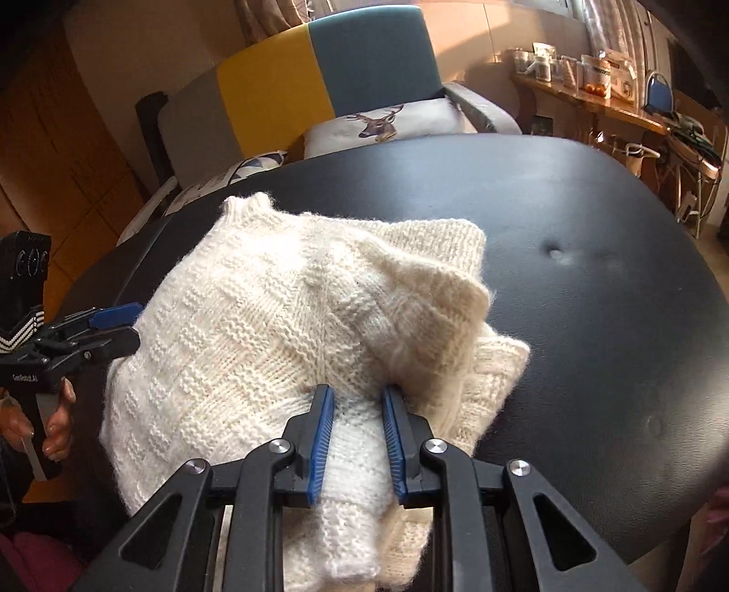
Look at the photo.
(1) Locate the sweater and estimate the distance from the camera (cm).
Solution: column 255, row 328, 14.0 centimeters
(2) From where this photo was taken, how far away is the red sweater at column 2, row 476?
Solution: I don't see a red sweater.
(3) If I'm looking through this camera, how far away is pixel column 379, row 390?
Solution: It's about 11.9 centimeters away.
